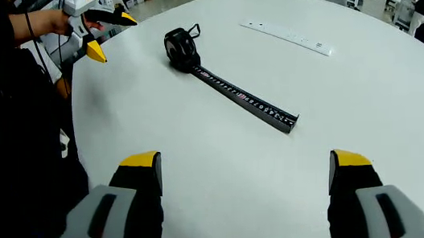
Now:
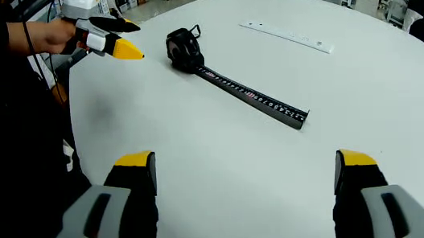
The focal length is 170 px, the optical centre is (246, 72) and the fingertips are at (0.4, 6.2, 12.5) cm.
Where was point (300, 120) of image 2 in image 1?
[289, 125]
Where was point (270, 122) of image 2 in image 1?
[261, 125]
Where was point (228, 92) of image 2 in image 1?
[221, 92]
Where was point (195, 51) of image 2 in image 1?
[191, 50]
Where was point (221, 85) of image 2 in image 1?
[215, 85]
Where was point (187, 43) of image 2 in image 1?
[183, 42]
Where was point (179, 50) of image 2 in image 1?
[176, 49]
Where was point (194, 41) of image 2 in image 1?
[190, 41]
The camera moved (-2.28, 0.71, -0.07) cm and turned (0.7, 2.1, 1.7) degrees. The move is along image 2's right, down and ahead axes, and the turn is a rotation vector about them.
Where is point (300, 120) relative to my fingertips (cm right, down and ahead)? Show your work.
Match in image 1: (289, 125)
Lens distortion: small
Without the rotation = (289, 125) rotated by (-0.7, -2.1, -1.7) degrees = (284, 126)
Shift in x = 284 - 300 = -16 px
Pixels from centre = 284 - 246 = 38 px
Depth = (focal length * move right - pixels from centre * move ahead) / shift = (170 * (-2.28) - 38 * (-0.07)) / (-16) = (-387.6 - (-2.66)) / (-16) = -384.94 / (-16) = 24.1 cm
Right of the camera: about 8.1 cm
Down from the camera: about 7.3 cm
Offset = (right, down, depth) - fingertips = (8.1, 7.3, 24.1) - (0.4, 6.2, 12.5) = (7.7, 1.1, 11.6) cm
Between the fingers? no
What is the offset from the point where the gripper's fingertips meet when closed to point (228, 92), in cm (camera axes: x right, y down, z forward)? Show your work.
Match in image 1: (221, 92)
Lens distortion: small
Without the rotation = (221, 92) rotated by (-0.7, -2.1, -1.7) degrees = (215, 95)
Shift in x = 215 - 228 = -13 px
Pixels from centre = 215 - 246 = -31 px
Depth = (focal length * move right - pixels from centre * move ahead) / shift = (170 * (-2.28) - (-31) * (-0.07)) / (-13) = (-387.6 - 2.17) / (-13) = -389.77 / (-13) = 30.0 cm
Right of the camera = (x - centre x) * depth / focal length = (228 - 246) * 30.0 / 170 = -3.2 cm
Down from the camera = (y - centre y) * depth / focal length = (92 - 72) * 30.0 / 170 = 3.5 cm
Offset = (right, down, depth) - fingertips = (-3.2, 3.5, 30.0) - (0.4, 6.2, 12.5) = (-3.6, -2.7, 17.5) cm
Between the fingers? no
